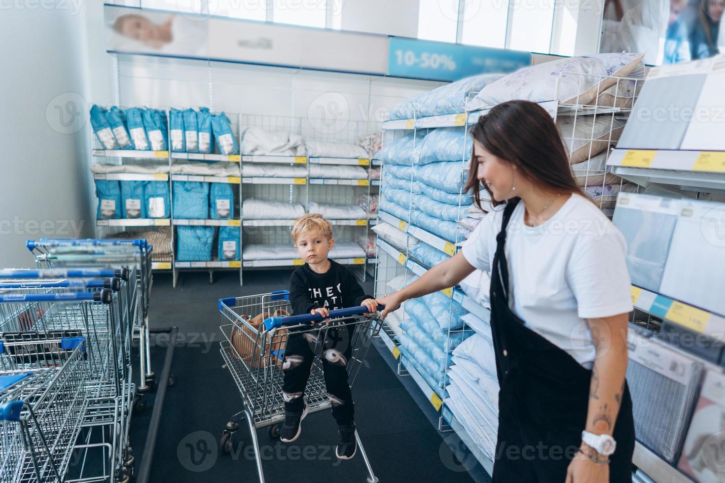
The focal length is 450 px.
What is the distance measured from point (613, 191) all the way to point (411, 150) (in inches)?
54.8

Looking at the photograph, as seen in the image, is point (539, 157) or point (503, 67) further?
point (503, 67)

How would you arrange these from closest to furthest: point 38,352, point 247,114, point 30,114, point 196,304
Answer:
point 38,352
point 30,114
point 196,304
point 247,114

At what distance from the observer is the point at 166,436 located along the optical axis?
2.42 metres

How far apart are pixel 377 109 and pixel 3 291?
473 cm

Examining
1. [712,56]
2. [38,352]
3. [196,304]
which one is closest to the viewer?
[712,56]

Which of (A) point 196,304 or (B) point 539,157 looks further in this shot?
(A) point 196,304

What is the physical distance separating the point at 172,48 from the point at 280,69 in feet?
3.91

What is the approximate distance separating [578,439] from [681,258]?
2.30 ft

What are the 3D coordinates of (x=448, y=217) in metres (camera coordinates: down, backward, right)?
(-0.13, -2.43, 0.46)

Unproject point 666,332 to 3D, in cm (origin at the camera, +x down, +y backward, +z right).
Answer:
(30, -150, 101)

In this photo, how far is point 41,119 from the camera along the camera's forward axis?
132 inches

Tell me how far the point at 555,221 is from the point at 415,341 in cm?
191

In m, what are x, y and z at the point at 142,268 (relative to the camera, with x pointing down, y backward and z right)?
(0.16, -2.58, -1.26)

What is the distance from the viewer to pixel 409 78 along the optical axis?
5723 mm

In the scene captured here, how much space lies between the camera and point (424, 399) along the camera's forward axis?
2877 millimetres

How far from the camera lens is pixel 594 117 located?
1.83 m

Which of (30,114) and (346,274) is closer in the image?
(346,274)

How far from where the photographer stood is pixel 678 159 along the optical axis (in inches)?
55.1

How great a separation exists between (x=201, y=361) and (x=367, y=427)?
143 centimetres

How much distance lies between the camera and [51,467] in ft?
4.71

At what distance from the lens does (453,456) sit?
235 centimetres

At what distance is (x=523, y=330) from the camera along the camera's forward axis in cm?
116
